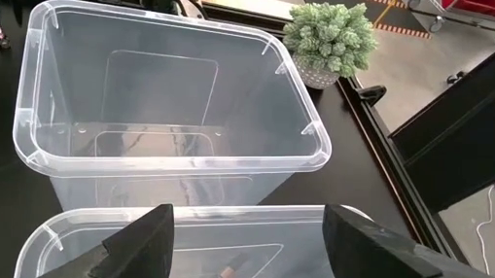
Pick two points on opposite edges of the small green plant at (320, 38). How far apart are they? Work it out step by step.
Physical size ≈ 14.5 cm
Opposite edges: (284, 38), (374, 40)
Size in pixels = √((374 − 284)² + (40 − 38)²) = 90 px
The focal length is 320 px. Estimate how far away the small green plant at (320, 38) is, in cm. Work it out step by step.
Distance from the camera = focal length × physical size ÷ size in pixels = 320 × 14.5 ÷ 90 = 51.6 cm
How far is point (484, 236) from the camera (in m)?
1.814
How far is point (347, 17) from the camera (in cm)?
49.5
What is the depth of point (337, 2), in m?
3.003
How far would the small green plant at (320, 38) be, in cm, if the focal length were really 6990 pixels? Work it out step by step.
Distance from the camera = focal length × physical size ÷ size in pixels = 6990 × 14.5 ÷ 90 = 1126.2 cm
